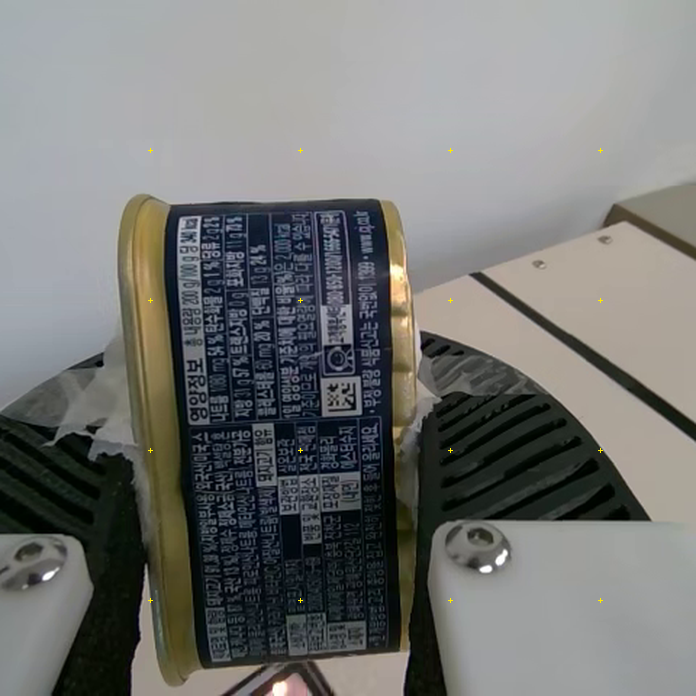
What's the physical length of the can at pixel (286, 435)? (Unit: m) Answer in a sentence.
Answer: I'd guess 0.082 meters.
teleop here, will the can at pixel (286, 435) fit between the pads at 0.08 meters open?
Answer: yes
